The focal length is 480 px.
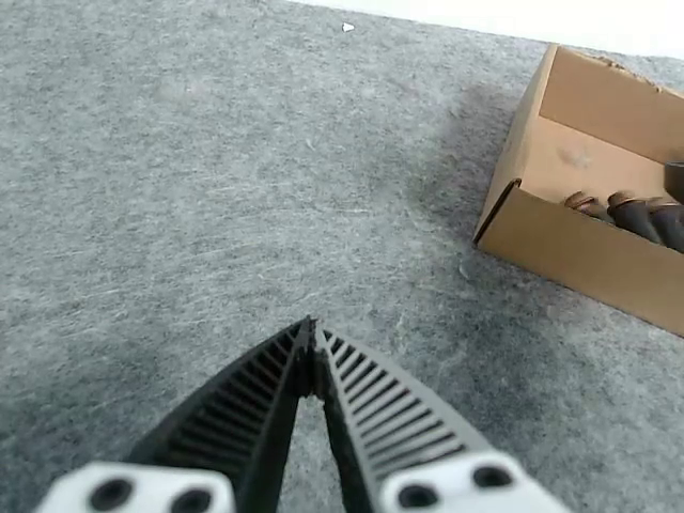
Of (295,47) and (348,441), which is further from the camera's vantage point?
(295,47)

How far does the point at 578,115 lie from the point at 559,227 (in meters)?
0.15

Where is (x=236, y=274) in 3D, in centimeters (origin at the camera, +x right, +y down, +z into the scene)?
(-4.9, 0.8, 22.5)

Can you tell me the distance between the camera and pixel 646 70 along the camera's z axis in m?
0.43

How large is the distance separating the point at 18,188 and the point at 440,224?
21.5cm

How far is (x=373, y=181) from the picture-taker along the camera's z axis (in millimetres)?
281

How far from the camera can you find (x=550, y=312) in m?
0.24

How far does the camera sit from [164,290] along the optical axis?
21.3cm

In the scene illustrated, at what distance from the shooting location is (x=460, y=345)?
221 millimetres

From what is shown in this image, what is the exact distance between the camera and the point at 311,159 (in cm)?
28.3

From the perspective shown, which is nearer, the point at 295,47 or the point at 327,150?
the point at 327,150

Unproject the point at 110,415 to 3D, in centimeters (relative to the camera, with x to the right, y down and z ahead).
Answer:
(-8.5, 5.8, 17.7)

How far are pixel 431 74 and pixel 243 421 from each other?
33.3cm

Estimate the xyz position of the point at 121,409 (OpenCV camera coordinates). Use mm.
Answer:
(-81, 56, 179)

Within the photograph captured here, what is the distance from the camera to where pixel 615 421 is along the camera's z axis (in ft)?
0.69

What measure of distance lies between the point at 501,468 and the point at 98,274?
19.2cm

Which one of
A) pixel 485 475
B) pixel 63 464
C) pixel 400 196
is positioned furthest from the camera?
pixel 400 196

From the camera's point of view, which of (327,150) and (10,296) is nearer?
(10,296)

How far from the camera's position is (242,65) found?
0.33 m

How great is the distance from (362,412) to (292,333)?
3.8 cm

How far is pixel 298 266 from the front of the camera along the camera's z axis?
233mm

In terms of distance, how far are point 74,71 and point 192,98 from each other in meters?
0.07

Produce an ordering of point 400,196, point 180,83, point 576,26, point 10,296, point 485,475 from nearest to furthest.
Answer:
point 485,475
point 10,296
point 400,196
point 180,83
point 576,26
